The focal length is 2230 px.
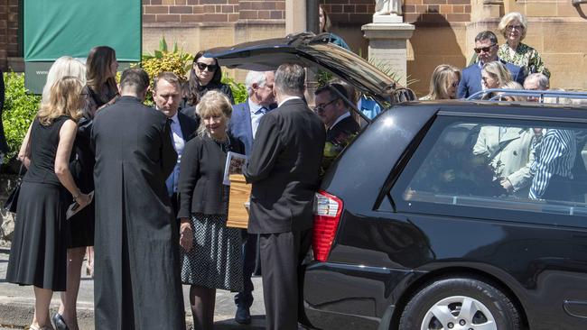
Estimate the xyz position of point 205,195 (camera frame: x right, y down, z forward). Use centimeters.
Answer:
(-60, 20, 1505)

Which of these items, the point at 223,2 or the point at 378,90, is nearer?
the point at 378,90

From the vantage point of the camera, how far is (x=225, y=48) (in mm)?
15797

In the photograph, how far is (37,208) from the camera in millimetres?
15172

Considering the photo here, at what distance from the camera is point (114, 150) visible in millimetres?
13867

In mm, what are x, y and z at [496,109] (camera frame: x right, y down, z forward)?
(1159, -317, 12727)

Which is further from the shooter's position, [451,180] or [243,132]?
[243,132]

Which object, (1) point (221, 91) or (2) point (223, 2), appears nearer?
(1) point (221, 91)

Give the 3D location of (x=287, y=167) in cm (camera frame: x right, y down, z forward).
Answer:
(-4, 1, 1364)

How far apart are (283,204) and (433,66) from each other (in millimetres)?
22398

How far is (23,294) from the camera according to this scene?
58.1 ft

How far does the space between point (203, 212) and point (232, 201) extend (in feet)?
2.23

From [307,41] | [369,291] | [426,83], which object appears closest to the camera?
[369,291]

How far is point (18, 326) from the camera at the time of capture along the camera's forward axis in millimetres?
16969

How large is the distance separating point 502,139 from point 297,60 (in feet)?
8.53

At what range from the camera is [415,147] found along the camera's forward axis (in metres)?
12.7

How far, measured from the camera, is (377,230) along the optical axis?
1254 cm

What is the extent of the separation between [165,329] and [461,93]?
5.81m

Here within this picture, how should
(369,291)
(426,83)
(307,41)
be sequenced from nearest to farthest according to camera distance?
1. (369,291)
2. (307,41)
3. (426,83)

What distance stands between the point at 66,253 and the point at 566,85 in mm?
18519

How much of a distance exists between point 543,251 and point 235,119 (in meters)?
5.48

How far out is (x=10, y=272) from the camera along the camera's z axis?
50.1ft

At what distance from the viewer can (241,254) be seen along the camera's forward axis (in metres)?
15.5
